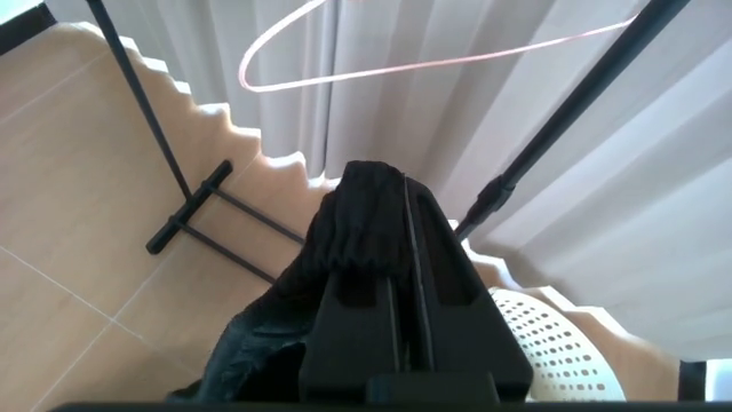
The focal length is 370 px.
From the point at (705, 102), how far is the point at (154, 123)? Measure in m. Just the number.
1.142
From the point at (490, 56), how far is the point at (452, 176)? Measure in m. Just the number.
0.391
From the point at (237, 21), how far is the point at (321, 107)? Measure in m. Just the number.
0.324
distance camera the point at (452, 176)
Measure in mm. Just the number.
1055
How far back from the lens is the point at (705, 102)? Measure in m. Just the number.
0.635
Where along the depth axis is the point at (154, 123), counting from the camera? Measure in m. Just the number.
0.915
